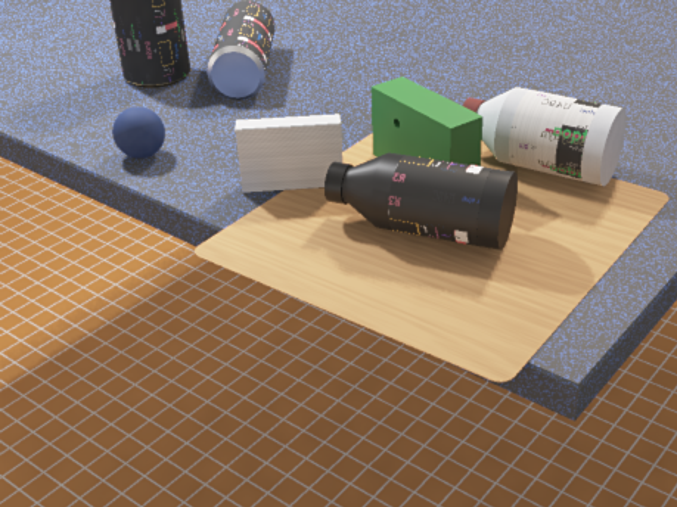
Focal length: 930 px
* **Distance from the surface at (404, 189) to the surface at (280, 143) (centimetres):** 12.2
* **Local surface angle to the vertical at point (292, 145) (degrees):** 0
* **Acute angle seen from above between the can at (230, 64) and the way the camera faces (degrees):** 3
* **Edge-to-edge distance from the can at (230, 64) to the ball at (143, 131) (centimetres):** 9.4
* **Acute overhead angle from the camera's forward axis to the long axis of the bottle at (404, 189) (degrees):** 66
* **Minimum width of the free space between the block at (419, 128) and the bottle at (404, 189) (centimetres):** 2.0
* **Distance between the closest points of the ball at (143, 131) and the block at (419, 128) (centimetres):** 17.3
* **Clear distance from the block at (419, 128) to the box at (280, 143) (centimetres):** 4.2
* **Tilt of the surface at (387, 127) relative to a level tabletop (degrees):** 89
